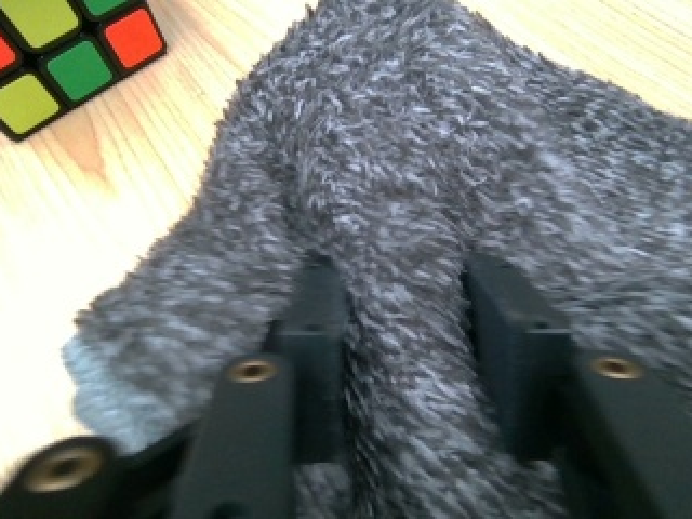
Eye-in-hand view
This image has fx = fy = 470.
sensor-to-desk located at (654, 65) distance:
14.8 cm
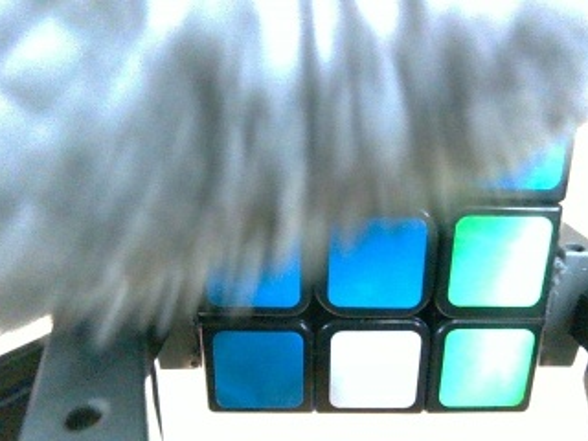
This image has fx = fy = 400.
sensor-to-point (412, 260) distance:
7.4 cm
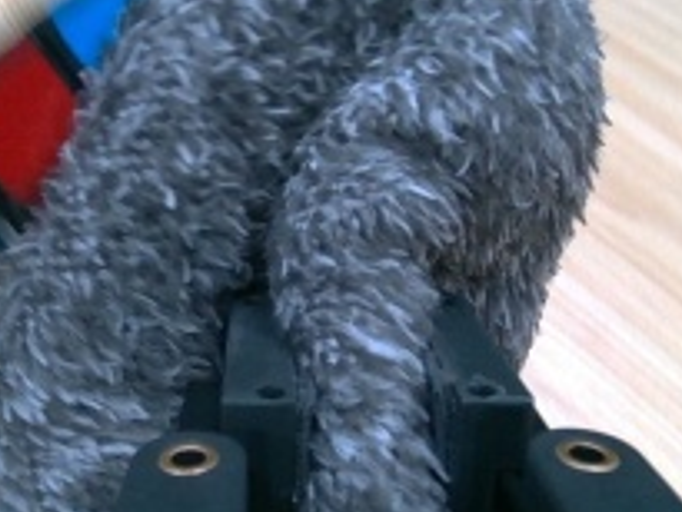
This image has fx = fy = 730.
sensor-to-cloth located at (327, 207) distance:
8.8 cm
